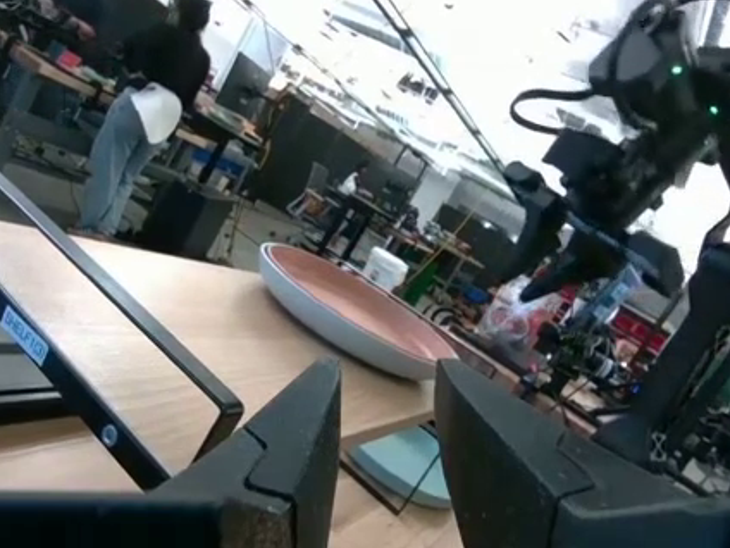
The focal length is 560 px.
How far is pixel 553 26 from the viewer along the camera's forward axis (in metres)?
4.087

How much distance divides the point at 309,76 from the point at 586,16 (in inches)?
87.54

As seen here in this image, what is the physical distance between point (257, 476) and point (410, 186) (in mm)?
4983

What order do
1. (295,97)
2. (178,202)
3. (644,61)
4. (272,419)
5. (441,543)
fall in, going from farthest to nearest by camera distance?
(295,97), (178,202), (441,543), (644,61), (272,419)

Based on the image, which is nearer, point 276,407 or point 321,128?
point 276,407

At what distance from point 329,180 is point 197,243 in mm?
1535

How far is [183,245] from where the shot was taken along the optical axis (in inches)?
148.54

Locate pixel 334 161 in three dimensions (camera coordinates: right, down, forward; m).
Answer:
(-0.272, -0.993, 4.952)

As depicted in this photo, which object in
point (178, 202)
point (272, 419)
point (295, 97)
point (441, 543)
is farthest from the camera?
point (295, 97)

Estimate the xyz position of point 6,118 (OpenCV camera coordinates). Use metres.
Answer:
(-2.215, -0.961, 3.350)

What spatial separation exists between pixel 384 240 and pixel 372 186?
484 millimetres

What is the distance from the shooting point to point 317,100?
4.878 m

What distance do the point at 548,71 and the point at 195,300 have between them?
4.754 metres

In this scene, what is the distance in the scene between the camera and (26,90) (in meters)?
3.329

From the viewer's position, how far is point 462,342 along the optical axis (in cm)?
190.8

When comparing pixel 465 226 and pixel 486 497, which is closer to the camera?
pixel 486 497

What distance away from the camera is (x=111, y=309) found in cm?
26.3

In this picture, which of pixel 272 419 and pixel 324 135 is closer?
pixel 272 419

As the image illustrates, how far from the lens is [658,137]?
0.459 meters

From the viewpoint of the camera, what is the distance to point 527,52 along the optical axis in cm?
451.0

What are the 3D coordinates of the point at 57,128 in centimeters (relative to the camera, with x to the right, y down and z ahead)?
(-196.9, -93.1, 349.7)

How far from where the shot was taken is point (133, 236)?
384.1 cm

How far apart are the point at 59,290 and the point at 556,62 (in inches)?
189.09
